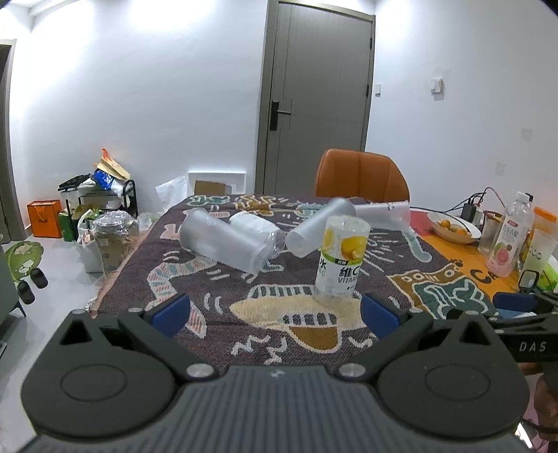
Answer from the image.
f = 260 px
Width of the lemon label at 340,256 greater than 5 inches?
No
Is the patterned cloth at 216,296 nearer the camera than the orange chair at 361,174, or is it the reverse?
The patterned cloth
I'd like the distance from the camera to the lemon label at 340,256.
12.9 inches
